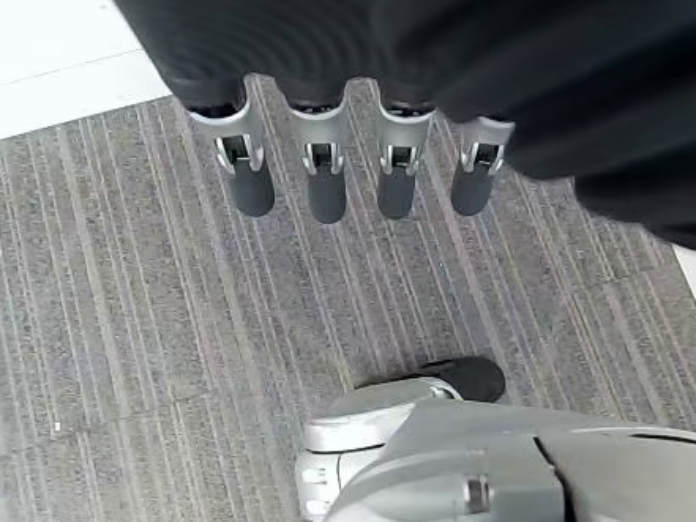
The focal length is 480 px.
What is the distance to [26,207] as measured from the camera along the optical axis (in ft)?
2.25

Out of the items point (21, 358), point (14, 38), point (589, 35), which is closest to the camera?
point (589, 35)

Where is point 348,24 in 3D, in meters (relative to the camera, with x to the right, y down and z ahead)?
(0.000, -0.039, 0.078)

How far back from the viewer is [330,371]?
62.5 centimetres

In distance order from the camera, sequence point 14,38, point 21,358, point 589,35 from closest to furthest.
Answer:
point 589,35 < point 14,38 < point 21,358

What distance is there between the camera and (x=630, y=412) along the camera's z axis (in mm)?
596

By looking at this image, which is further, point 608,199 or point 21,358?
point 21,358

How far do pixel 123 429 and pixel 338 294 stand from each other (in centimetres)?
30.8

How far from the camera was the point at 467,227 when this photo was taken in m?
0.66

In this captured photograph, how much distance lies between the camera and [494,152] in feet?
0.63

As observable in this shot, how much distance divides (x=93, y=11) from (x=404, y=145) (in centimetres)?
54.0

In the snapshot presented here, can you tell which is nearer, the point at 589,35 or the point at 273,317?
the point at 589,35

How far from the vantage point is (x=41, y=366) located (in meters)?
0.64

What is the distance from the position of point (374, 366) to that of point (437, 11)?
58.9cm

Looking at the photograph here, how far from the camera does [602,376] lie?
23.86 inches

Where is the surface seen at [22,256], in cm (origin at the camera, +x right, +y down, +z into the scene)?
(-41.6, -0.6, 67.3)

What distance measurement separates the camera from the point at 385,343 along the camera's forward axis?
62.9 centimetres

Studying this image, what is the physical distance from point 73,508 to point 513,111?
0.71 meters

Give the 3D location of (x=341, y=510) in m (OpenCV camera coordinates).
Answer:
(-0.001, 0.044, 0.084)

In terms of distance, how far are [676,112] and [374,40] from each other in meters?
0.05

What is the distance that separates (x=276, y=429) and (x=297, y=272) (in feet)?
0.66

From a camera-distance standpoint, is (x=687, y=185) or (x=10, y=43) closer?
(x=687, y=185)

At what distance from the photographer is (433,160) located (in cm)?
67.7
